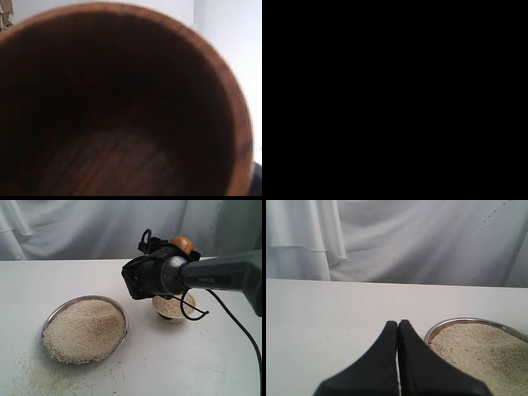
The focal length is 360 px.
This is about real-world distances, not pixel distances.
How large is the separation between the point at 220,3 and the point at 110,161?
0.44m

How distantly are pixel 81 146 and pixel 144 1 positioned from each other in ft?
1.52

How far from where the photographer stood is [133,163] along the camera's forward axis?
0.405ft

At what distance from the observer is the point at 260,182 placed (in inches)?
3.84

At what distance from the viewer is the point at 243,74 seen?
52.5 cm

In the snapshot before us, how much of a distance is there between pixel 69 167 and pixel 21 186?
1.7 cm

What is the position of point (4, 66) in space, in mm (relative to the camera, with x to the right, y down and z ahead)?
(-34, -9, 97)

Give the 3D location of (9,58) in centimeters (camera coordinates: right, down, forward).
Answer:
(-3.3, -1.1, 9.6)

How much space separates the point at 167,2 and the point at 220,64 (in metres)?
0.48

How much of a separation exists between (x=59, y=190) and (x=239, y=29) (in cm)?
44.7

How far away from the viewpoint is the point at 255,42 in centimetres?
50.7

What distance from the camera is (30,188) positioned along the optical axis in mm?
117

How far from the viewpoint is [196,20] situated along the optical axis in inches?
21.15

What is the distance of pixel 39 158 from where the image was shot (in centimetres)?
12.1

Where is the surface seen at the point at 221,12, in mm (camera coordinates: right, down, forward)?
(124, -117, 519)

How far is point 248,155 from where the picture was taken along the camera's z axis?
7.8 centimetres

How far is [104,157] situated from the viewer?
124mm

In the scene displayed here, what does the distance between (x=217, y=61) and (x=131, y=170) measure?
0.172ft
